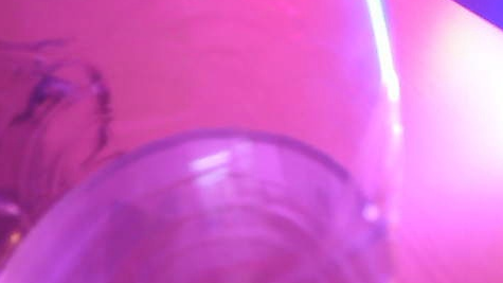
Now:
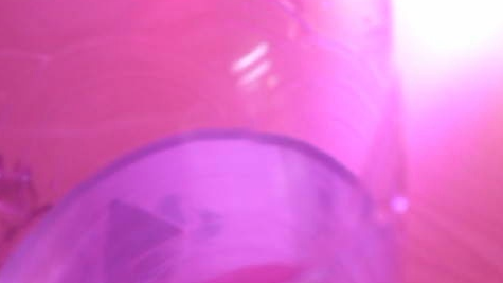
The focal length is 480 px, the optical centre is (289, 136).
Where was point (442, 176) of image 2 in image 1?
[478, 261]
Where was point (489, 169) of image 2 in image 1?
out of view
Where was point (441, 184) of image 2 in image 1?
[474, 269]
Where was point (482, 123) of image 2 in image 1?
out of view
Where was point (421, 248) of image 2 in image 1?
out of view
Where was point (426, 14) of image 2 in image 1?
out of view
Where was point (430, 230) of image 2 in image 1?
out of view
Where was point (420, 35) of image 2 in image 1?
out of view
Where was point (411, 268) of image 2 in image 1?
out of view
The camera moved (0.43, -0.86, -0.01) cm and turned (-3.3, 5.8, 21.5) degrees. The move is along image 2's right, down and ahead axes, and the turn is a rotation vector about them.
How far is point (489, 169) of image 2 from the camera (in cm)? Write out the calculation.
In image 1: out of view, so can't triangulate
Depth ≈ 33.4 cm
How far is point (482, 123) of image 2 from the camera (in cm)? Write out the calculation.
In image 1: out of view, so can't triangulate
Depth ≈ 37.0 cm
